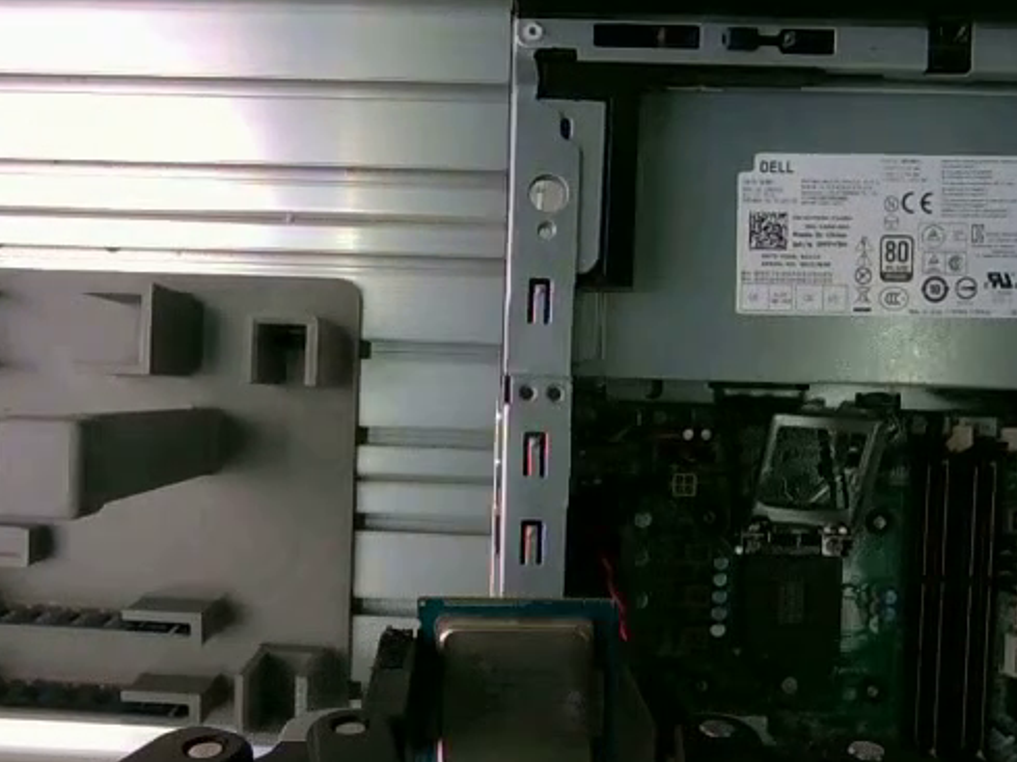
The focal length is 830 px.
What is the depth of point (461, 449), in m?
0.378
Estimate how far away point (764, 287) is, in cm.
21.7
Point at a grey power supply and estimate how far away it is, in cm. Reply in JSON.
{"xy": [839, 239], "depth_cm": 21.6}
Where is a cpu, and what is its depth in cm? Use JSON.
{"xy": [515, 694], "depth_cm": 15.4}
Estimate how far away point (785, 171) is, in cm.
21.6
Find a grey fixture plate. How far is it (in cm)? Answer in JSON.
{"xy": [113, 497], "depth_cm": 26.5}
